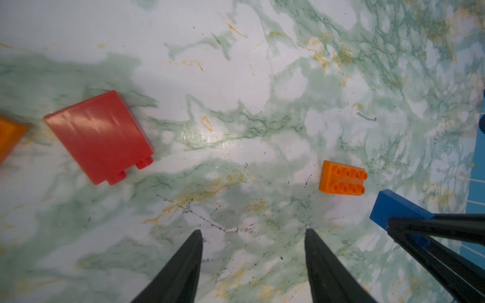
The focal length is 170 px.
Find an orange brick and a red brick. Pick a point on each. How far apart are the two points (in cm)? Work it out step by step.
Orange brick: pixel (342, 177), depth ~ 18.9 cm
Red brick: pixel (99, 136), depth ~ 9.2 cm
Gap in the image plane ~ 18.9 cm
Depth gap = 18.9 - 9.2 = 9.7 cm
Distance = sqrt(gap in the image plane**2 + depth gap**2) = sqrt(18.9**2 + 9.7**2) = 21.2 cm
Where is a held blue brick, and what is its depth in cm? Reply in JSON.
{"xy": [394, 210], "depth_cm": 15.9}
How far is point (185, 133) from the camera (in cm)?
12.3
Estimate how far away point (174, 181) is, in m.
0.12
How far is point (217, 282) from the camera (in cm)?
14.3
